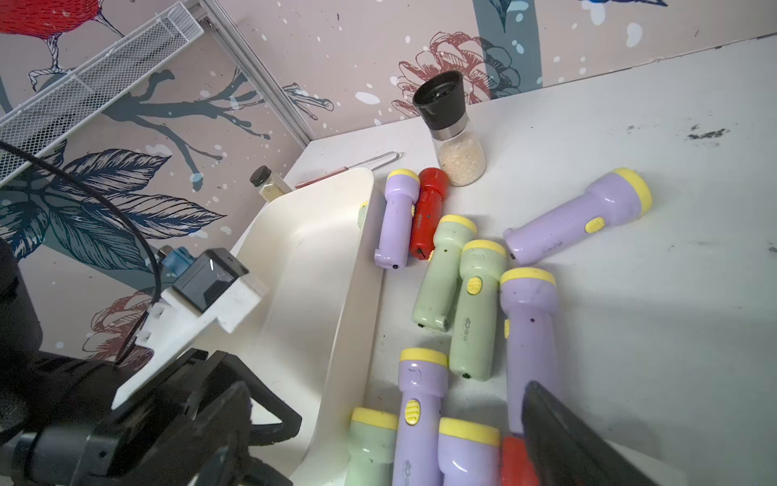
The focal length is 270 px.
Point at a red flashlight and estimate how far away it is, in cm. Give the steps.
Position in the image: (433, 177)
Endpoints: (423, 259), (435, 168)
Size in pixels = √((435 - 423)² + (259 - 168)²) = 92 px
Actual size ≈ 12.4 cm
Distance from the camera = focal length × actual size / size in pixels = 270 × 12.4 / 92 = 36.4 cm
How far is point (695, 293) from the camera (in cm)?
21.2
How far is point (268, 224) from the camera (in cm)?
50.5
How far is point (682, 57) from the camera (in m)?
0.340
